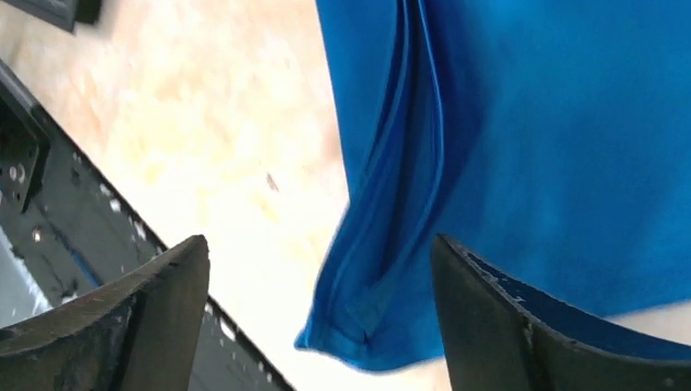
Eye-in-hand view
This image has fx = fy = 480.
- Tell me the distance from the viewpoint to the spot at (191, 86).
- 272 millimetres.
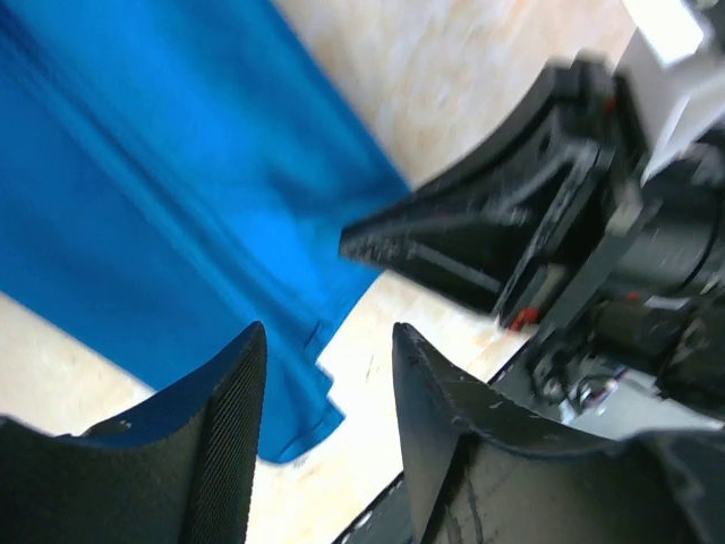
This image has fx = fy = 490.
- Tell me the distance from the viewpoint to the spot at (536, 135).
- 178 millimetres.
